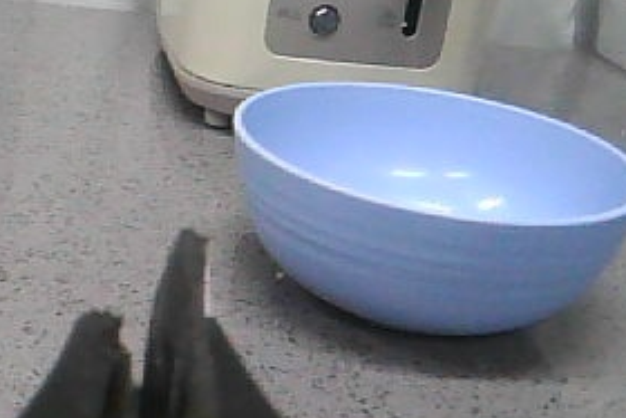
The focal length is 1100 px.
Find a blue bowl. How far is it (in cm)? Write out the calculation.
Position in the image: (387, 240)
Opposite edges: (243, 184), (622, 238)
Apparent size = √((622 - 243)² + (238 - 184)²) = 383 px
Actual size ≈ 11.4 cm
Depth = focal length · actual size / apparent size = 1100 · 11.4 / 383 = 32.7 cm
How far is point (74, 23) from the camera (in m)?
0.725
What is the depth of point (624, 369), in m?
0.354
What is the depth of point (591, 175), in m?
0.384
